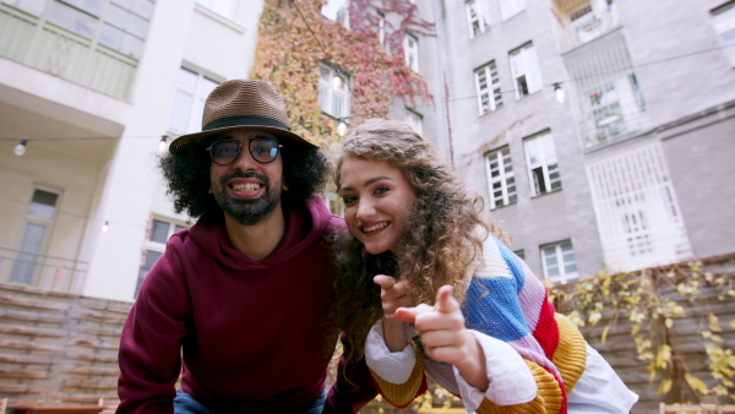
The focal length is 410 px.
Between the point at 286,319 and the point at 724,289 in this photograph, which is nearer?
the point at 286,319

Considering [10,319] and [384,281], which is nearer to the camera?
[384,281]

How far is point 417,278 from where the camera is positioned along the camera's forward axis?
1.50 meters

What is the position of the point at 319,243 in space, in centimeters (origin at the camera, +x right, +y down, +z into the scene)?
(-26, 20, 221)

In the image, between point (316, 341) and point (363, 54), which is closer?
point (316, 341)

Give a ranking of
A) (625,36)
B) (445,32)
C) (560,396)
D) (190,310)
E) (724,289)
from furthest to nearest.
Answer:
(445,32)
(625,36)
(724,289)
(190,310)
(560,396)

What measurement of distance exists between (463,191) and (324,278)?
0.86 meters

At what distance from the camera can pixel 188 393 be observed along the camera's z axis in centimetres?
220

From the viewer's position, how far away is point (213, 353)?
6.32ft

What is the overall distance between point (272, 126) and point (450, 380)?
1437 mm

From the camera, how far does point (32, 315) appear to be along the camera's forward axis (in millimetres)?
5496

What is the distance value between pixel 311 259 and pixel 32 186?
314 inches

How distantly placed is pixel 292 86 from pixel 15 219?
567cm

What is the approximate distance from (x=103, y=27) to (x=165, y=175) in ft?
22.1

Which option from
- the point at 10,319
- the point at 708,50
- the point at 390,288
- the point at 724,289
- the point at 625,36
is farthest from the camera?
the point at 625,36

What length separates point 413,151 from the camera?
178 cm

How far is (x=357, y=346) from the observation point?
2.01 meters

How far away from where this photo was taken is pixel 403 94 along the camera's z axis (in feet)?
38.5

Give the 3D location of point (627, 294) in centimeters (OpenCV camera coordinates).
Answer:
(286, 96, 446)

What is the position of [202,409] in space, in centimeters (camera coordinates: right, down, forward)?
(-85, 104, 209)

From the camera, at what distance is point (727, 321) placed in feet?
13.1

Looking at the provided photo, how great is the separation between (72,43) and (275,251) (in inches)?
284

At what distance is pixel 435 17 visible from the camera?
14.1 m
